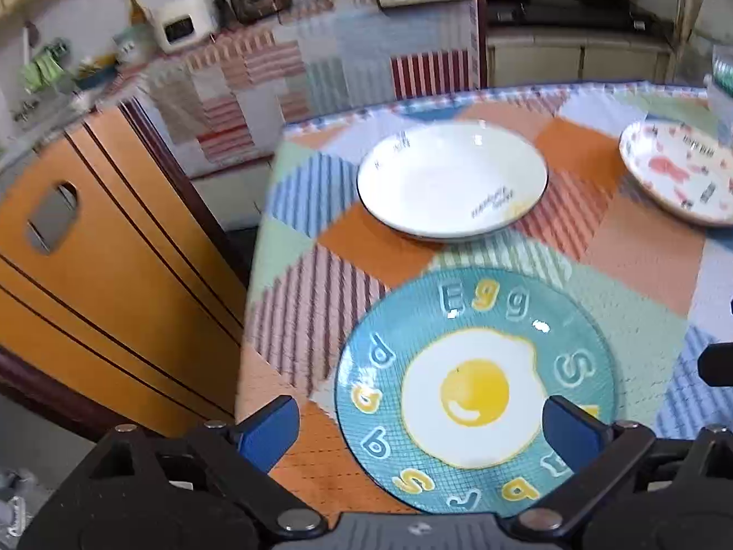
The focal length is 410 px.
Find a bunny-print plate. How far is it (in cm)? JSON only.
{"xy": [691, 173], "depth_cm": 42.0}
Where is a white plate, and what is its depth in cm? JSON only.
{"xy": [452, 179], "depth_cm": 45.8}
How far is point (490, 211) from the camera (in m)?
0.408
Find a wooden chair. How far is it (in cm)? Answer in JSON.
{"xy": [97, 271], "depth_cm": 37.2}
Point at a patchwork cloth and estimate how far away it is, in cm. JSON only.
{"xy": [604, 250], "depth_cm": 37.2}
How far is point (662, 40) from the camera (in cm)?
109.2
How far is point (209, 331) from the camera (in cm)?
57.0
